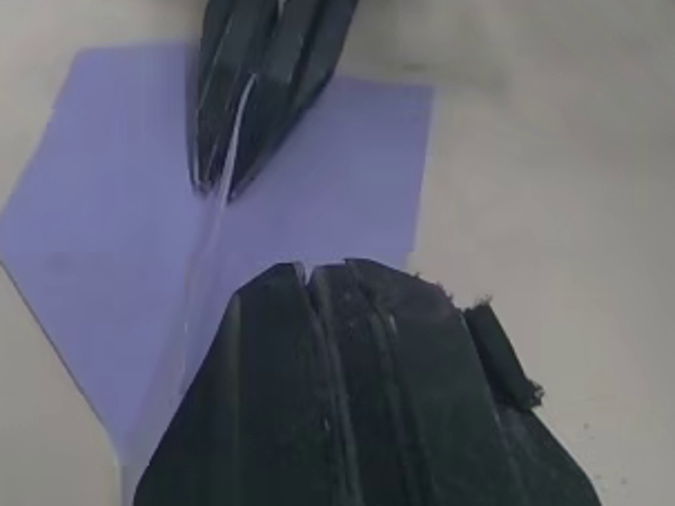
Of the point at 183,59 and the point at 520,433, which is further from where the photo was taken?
the point at 183,59

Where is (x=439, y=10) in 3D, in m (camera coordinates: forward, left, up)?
(0.261, -0.030, 0.072)

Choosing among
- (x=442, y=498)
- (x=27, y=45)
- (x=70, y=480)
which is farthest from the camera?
(x=27, y=45)

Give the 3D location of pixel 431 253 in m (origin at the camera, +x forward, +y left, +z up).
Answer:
(0.212, -0.022, 0.000)

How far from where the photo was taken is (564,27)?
262 millimetres

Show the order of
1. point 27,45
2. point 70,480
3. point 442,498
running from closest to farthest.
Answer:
point 442,498 < point 70,480 < point 27,45

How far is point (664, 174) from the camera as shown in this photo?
235mm

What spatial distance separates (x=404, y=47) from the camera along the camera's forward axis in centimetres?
25.0

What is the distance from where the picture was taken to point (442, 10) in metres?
0.261

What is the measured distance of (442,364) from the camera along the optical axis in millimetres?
70

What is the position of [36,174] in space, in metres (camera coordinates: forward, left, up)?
(0.215, 0.076, 0.020)

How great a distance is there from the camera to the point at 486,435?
0.065 metres

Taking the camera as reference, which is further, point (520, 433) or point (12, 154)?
point (12, 154)

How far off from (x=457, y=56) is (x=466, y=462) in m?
0.202

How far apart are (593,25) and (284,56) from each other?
0.108 metres

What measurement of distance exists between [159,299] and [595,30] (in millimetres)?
154

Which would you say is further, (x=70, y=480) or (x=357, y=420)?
(x=70, y=480)

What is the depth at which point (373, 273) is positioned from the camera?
83 millimetres

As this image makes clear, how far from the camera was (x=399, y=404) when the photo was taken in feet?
0.215

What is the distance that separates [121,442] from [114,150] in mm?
77

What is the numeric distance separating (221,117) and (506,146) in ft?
0.250

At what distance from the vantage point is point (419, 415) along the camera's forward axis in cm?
6.5
